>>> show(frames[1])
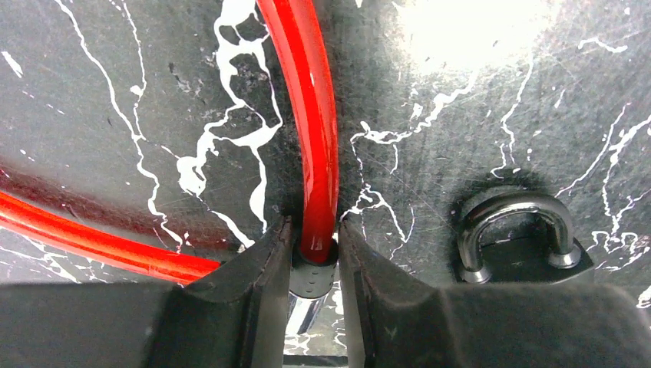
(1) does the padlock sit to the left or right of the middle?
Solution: Right.
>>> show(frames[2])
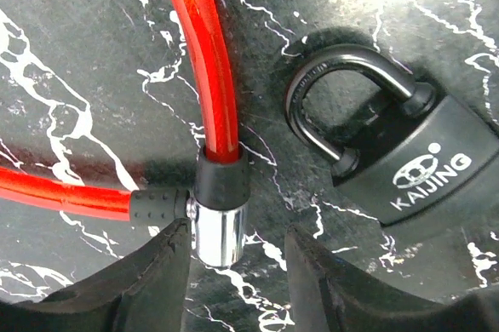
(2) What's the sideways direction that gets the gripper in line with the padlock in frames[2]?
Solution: Right.
